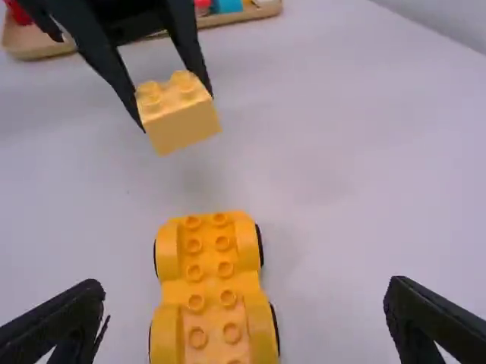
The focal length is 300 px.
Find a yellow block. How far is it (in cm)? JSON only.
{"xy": [176, 108], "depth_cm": 12.8}
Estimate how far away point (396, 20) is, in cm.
43.0
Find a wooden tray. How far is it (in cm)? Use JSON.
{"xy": [26, 43], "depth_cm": 38.2}
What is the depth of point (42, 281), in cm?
18.1
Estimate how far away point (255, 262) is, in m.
0.164
